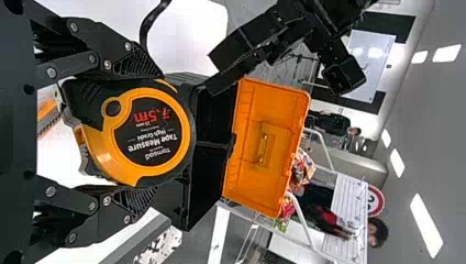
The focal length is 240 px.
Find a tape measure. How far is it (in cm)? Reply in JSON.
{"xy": [129, 117], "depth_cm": 13.9}
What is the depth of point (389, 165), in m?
5.221
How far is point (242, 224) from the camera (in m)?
5.151
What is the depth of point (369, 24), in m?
5.570
